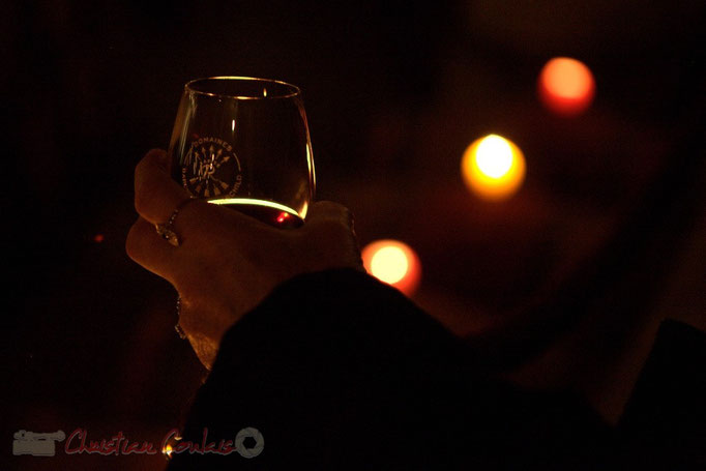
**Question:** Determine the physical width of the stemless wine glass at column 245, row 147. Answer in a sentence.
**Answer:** To grasp the stemless wine glass at column 245, row 147, the gripper must open about 3.6 inches.

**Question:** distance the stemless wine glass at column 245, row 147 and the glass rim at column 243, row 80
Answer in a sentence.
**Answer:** The segment joining the stemless wine glass at column 245, row 147 and the glass rim at column 243, row 80 has a length of 1.7 inches.

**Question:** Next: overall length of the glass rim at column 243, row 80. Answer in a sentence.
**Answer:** A ruler laid along the glass rim at column 243, row 80 would read about 2.4 inches.

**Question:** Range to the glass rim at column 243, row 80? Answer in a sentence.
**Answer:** The picture puts the glass rim at column 243, row 80 at a depth of 19.0 inches.

